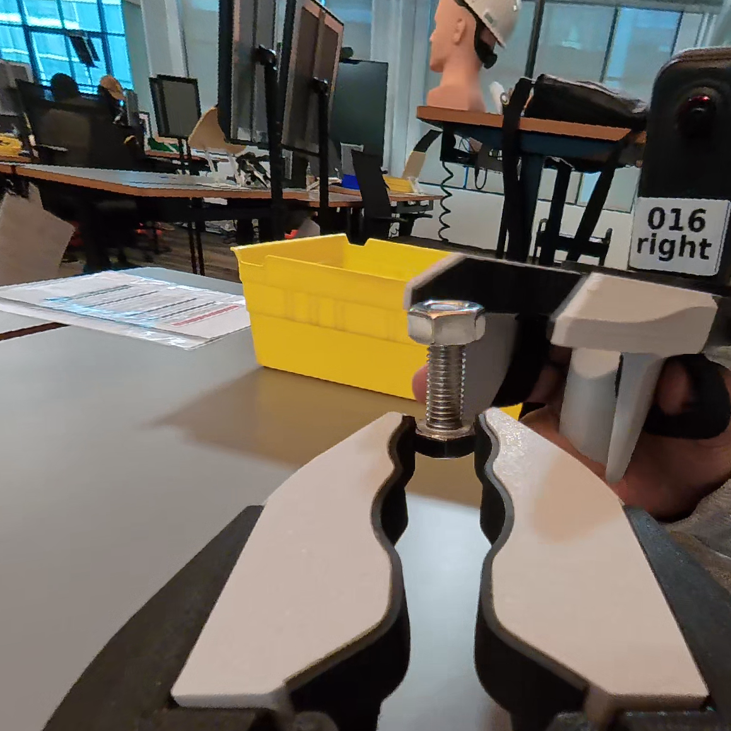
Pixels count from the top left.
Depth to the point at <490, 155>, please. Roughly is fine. 186 cm
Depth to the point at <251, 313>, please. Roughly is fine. 49 cm
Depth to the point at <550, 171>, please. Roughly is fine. 369 cm
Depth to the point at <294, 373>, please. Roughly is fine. 50 cm
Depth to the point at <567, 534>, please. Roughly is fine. 8 cm
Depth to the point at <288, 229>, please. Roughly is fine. 347 cm
